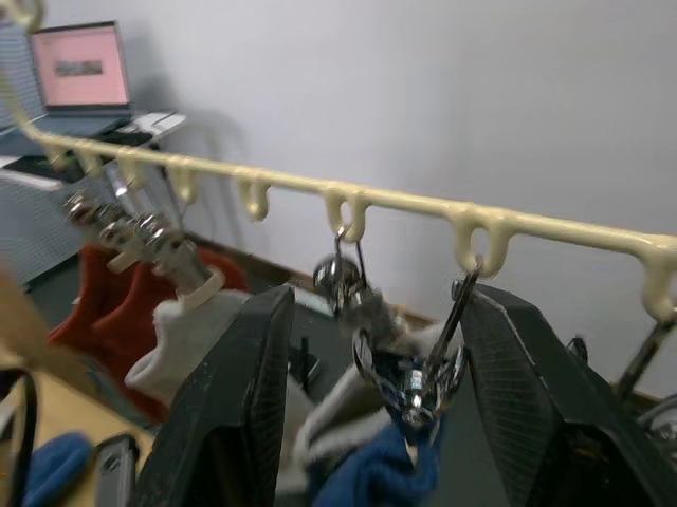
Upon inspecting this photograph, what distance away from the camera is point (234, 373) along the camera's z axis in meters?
0.069

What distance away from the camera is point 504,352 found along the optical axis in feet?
0.256

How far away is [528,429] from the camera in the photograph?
0.068 m

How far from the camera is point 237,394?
65 mm

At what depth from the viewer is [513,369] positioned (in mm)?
74

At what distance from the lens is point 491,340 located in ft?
0.280

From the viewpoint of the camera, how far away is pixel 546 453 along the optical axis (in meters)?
0.063

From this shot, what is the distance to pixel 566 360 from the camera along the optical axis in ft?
0.223

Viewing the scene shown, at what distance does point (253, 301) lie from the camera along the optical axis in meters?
0.092
